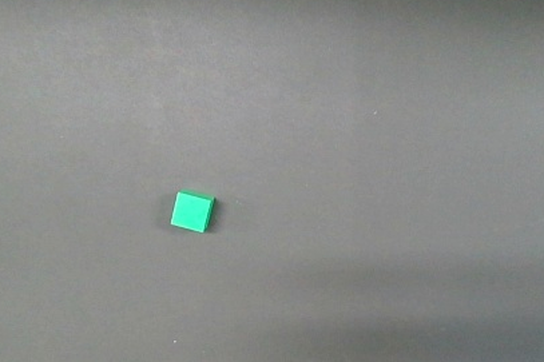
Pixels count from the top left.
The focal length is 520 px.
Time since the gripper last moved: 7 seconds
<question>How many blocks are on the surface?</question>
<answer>There is one block on the surface.</answer>
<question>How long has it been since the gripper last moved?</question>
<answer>7 seconds</answer>
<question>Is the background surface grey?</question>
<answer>Yes, it is grey.</answer>
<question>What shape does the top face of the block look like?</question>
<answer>The top face of the block looks roughly square.</answer>
<question>will need to grip the green cube at <191, 211>, how wide is it</question>
<answer>Roughly 4.4 centimeters</answer>
